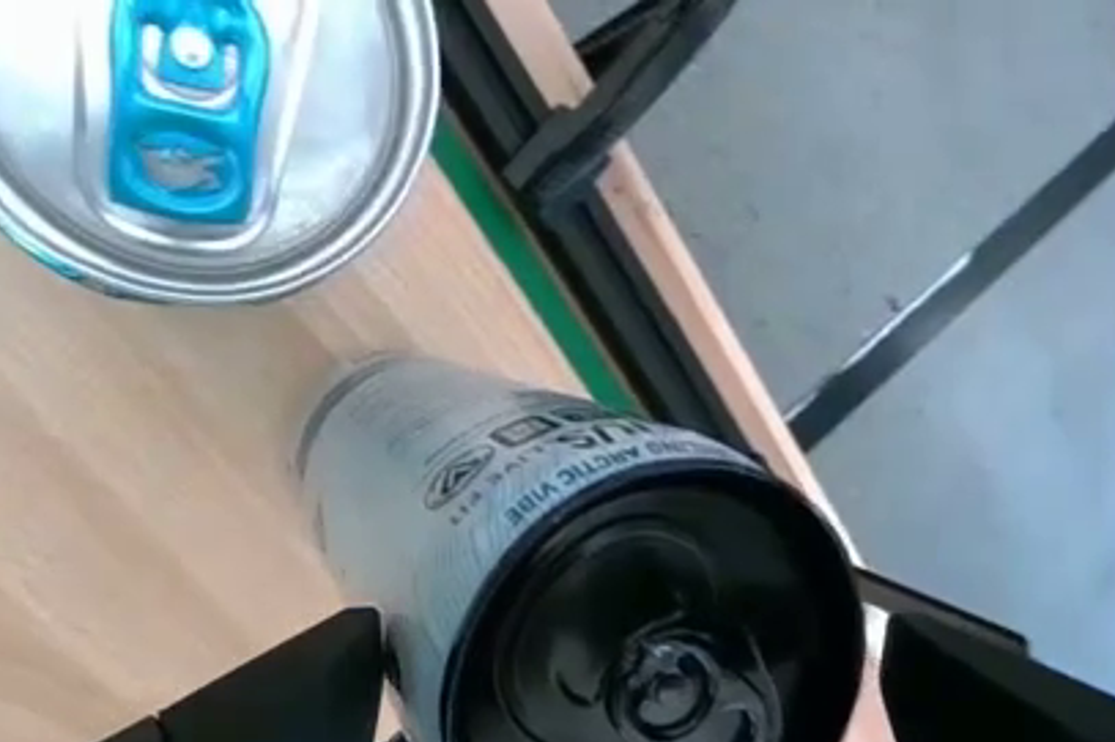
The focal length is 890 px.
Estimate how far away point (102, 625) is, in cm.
22.3
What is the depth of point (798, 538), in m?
0.103
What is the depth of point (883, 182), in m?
1.262
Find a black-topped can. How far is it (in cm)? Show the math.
Location: (606, 576)
Edge pixels: (396, 683), (804, 501)
Apparent size = √((804 − 396)² + (683 − 501)²) = 447 px
Actual size ≈ 5.1 cm
Distance = focal length × actual size ÷ apparent size = 890 × 5.1 ÷ 447 = 10.2 cm
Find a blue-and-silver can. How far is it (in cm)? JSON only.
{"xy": [179, 138], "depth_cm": 15.7}
